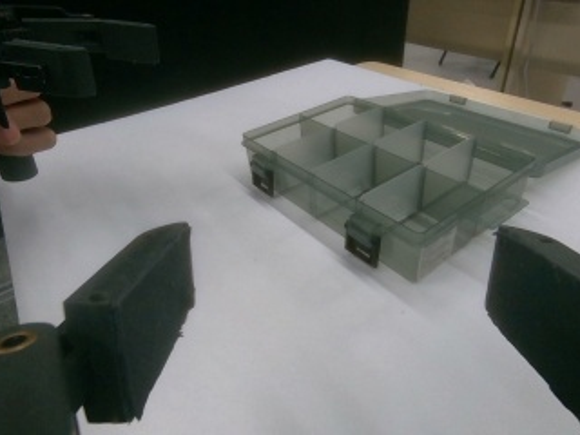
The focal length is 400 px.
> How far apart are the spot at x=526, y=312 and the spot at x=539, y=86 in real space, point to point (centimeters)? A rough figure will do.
209 cm.
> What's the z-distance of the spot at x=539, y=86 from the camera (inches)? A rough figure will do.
69 in.
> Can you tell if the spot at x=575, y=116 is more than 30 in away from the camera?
No.
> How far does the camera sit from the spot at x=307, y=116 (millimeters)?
369 mm.
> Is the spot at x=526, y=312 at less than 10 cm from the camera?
Yes.
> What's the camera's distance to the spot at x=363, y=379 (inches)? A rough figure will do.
8 in.
